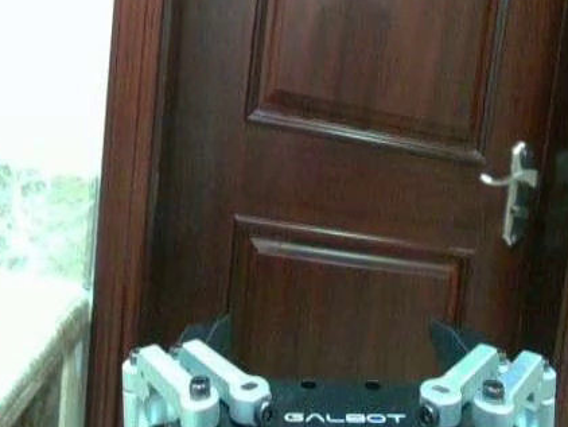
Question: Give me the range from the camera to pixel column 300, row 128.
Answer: That's 74.0 centimetres.

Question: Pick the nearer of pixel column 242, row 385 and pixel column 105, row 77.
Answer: Pixel column 242, row 385 is nearer.

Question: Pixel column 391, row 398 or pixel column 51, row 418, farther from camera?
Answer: Pixel column 51, row 418 is deeper.

